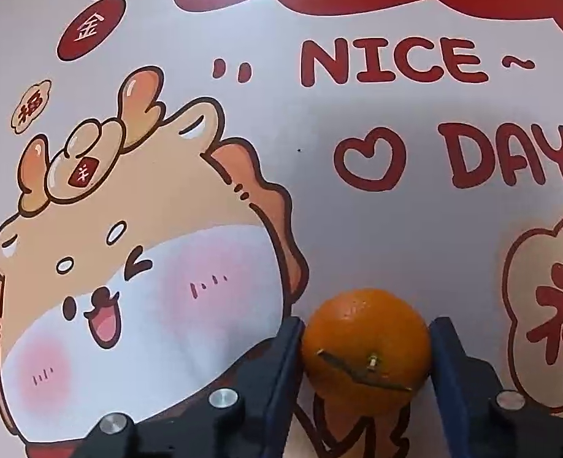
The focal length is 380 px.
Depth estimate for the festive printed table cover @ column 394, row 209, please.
Roughly 14.0 cm from the viewpoint.
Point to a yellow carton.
I don't see the yellow carton anywhere in the frame.
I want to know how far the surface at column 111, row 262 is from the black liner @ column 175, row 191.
I can't answer that: there isn't a black liner in the photo.
